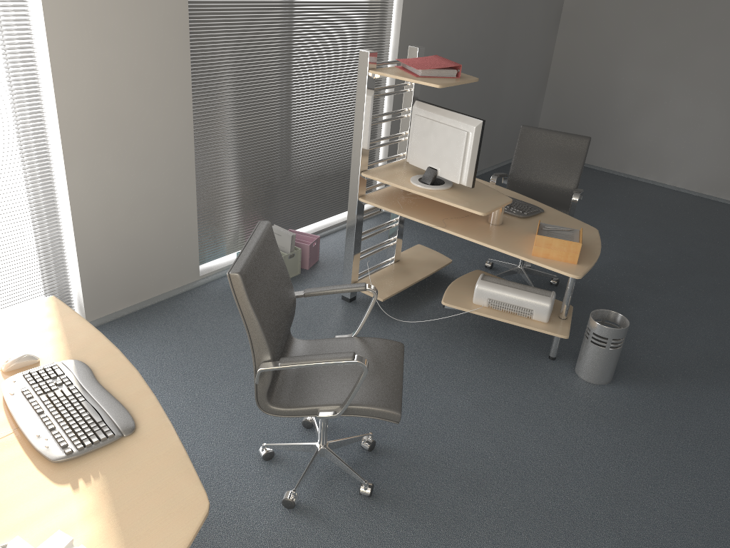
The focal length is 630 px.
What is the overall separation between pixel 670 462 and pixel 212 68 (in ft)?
10.7

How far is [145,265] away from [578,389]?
2.61 metres

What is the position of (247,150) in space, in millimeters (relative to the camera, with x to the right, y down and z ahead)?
(-784, -827, 4228)

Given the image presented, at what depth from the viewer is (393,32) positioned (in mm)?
4996

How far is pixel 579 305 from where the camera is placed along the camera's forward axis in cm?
435

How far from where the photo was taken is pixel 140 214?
3.65 meters

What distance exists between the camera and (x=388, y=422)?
3.11m

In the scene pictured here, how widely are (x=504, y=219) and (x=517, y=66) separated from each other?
3697 mm

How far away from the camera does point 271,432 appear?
117 inches

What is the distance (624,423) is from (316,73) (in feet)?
9.93

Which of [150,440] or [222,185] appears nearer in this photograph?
[150,440]

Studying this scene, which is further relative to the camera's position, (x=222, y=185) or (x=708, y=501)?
(x=222, y=185)

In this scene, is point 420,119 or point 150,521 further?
point 420,119

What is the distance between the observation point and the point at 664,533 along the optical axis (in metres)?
2.63

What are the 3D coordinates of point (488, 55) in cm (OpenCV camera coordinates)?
(121, -213, 617)

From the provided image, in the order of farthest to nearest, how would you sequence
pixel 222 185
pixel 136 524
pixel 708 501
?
pixel 222 185 > pixel 708 501 > pixel 136 524

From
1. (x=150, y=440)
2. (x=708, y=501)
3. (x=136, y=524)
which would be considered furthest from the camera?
(x=708, y=501)

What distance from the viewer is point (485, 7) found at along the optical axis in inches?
229

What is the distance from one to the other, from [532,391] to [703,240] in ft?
10.5

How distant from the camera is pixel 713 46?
632cm

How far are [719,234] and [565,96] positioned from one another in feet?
8.20

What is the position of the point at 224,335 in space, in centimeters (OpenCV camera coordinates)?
(-82, 36, 367)

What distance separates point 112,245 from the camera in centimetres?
358
